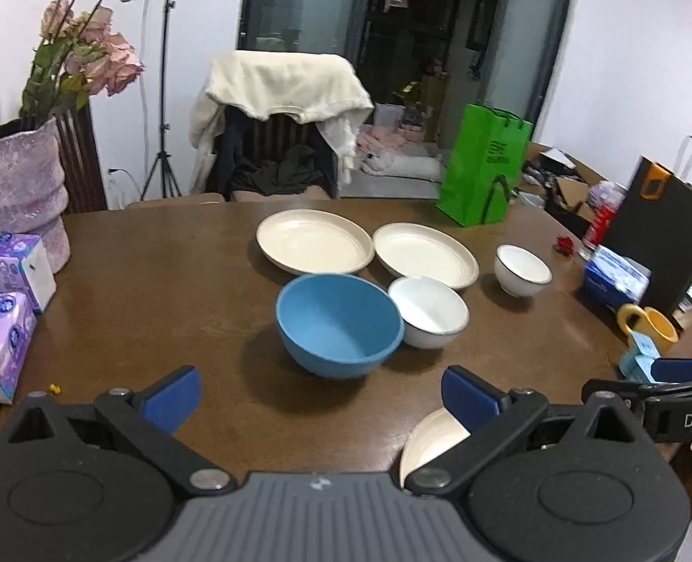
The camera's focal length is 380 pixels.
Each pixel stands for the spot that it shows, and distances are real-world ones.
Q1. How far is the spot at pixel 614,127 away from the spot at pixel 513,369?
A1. 2.877 m

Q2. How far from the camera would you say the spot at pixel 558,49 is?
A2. 2.217 m

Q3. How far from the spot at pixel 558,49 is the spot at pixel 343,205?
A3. 2.742 m

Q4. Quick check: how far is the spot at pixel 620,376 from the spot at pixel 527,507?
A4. 0.693 m

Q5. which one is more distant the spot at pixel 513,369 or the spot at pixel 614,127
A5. the spot at pixel 614,127

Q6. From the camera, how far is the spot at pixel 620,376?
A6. 0.540 m

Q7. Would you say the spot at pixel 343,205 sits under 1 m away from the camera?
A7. yes

